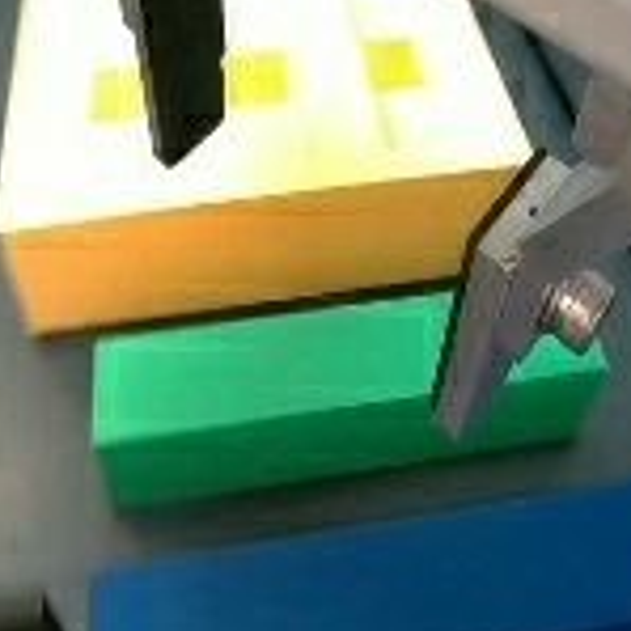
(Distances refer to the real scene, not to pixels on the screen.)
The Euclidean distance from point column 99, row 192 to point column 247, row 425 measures 0.10 m.
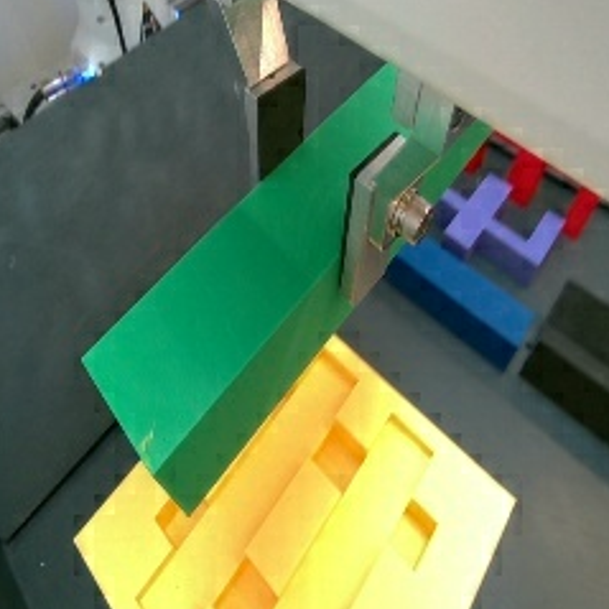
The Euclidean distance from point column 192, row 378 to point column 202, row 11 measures 0.39 m.
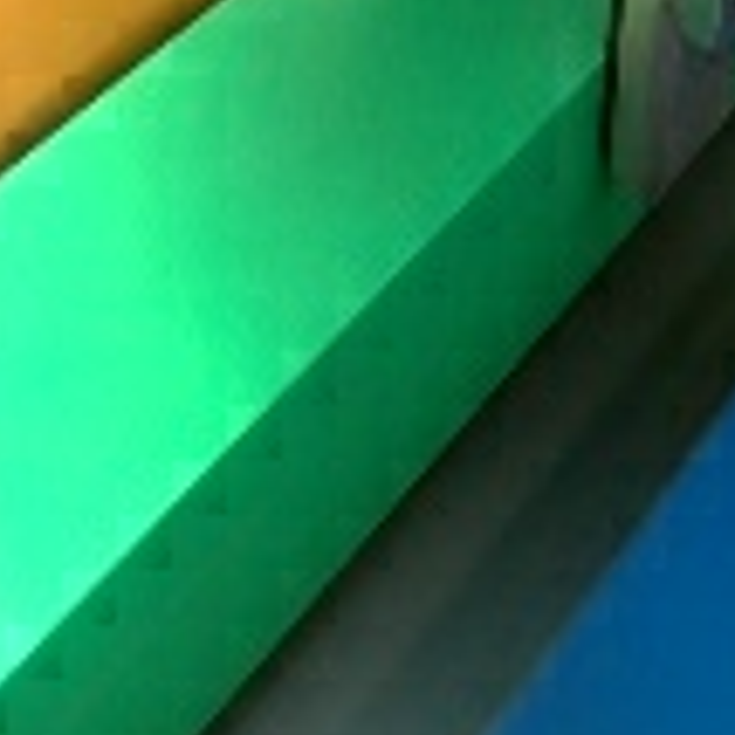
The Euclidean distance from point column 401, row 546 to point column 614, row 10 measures 0.06 m.
